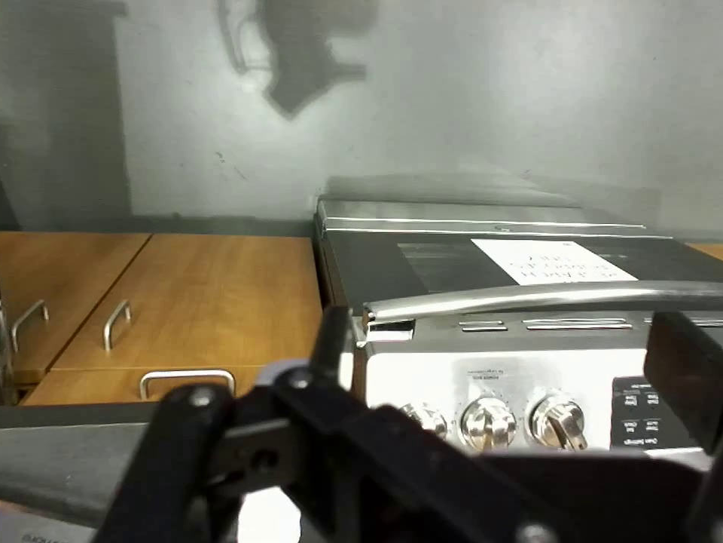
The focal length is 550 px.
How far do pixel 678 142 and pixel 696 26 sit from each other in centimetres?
28.4

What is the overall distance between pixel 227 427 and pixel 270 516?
0.418 metres

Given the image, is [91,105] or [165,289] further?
[91,105]

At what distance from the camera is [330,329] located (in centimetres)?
14.1

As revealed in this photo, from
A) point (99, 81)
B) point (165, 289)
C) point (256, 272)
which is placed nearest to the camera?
point (165, 289)

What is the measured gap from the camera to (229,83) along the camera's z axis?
4.093 ft

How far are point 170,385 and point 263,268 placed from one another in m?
0.472

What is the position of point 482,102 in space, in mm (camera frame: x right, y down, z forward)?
(297, -415, 1338)

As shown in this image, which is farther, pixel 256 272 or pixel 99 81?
pixel 99 81

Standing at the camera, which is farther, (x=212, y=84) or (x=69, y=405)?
(x=212, y=84)

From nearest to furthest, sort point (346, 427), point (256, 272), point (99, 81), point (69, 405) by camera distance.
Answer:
1. point (346, 427)
2. point (69, 405)
3. point (256, 272)
4. point (99, 81)

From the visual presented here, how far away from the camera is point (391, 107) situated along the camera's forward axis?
1.315 meters

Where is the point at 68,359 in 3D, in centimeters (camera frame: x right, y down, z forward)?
(-36.6, 11.0, 72.1)

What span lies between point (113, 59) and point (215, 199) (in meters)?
0.353

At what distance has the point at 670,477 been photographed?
88mm

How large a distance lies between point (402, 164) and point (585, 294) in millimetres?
785

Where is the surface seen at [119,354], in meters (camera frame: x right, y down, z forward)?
(-0.313, 0.108, 0.741)

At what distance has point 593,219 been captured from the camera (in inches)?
52.07

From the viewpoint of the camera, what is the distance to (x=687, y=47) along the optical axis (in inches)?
52.79

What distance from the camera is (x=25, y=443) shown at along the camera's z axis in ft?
1.781

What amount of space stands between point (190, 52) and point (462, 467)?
1292mm

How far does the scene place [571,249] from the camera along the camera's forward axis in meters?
1.052

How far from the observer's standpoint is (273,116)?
1.286 metres
